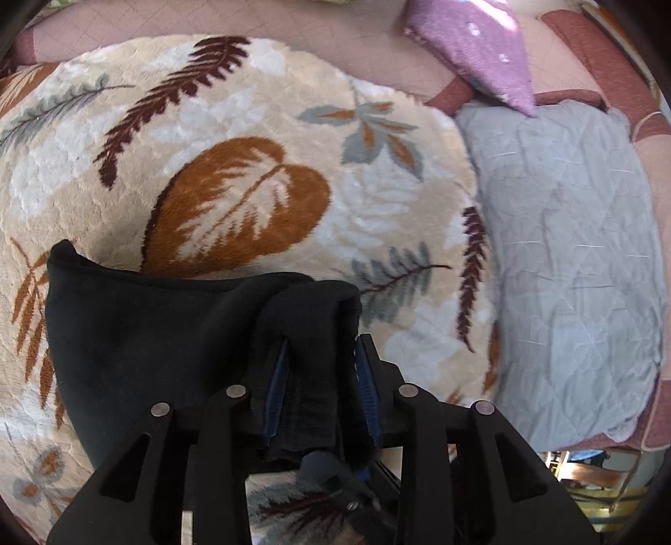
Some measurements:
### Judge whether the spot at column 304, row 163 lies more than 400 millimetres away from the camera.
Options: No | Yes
No

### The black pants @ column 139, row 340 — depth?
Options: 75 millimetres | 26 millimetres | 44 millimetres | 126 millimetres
126 millimetres

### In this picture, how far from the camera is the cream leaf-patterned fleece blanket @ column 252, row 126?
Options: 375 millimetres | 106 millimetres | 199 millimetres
199 millimetres

